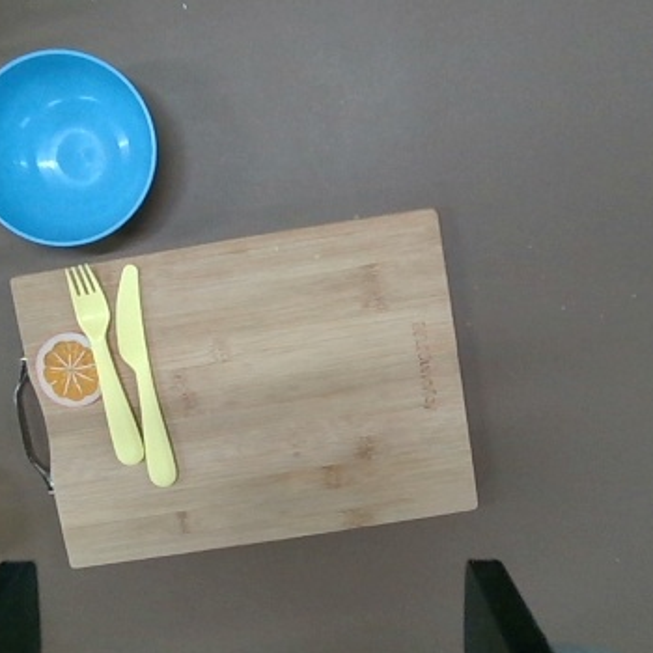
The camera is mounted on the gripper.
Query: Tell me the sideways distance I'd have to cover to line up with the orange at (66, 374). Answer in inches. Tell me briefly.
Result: 6.6 inches left, roughly.
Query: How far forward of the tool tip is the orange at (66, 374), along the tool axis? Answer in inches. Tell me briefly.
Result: I'd say 15.2 inches.
